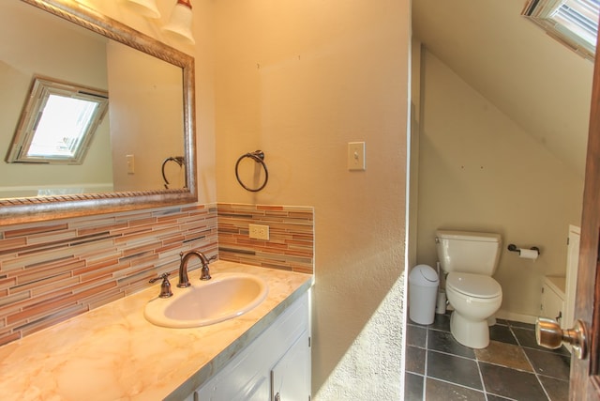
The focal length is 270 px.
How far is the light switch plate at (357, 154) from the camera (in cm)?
118.8
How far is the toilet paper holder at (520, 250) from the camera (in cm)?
225.8
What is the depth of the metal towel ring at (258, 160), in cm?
135.9
